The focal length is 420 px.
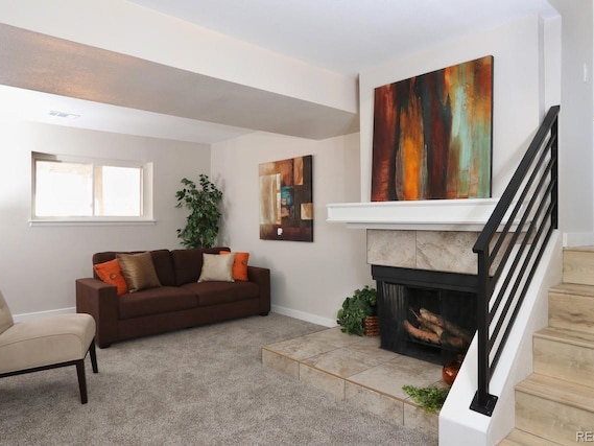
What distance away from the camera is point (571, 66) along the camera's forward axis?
2.41m

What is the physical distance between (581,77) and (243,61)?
2119 mm

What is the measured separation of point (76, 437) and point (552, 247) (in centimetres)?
280

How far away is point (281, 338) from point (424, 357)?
5.11 ft

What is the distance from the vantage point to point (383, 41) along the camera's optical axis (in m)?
2.70

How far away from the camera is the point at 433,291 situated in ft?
10.4

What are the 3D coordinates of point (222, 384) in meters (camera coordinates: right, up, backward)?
(-0.53, -1.16, -3.00)

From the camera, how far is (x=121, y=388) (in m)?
2.98

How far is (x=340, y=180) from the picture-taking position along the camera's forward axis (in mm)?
4340

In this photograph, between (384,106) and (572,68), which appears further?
(384,106)

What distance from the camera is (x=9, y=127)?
4.75 m

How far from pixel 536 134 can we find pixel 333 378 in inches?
75.4

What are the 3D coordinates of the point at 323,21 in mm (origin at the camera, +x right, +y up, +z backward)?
(152, 1171, -2422)

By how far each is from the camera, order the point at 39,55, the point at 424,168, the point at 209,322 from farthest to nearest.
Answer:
1. the point at 209,322
2. the point at 424,168
3. the point at 39,55

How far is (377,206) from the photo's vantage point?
2901mm

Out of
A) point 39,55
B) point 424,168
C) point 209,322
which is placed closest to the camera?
point 39,55

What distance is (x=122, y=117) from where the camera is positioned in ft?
15.1

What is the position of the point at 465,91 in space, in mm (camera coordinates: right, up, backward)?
(1069, 836, -2624)

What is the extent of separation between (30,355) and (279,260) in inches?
118

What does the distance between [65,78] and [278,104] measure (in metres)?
1.38

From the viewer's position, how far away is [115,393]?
9.49 ft

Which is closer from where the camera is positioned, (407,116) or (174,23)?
(174,23)

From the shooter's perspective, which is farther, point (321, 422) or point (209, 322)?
point (209, 322)
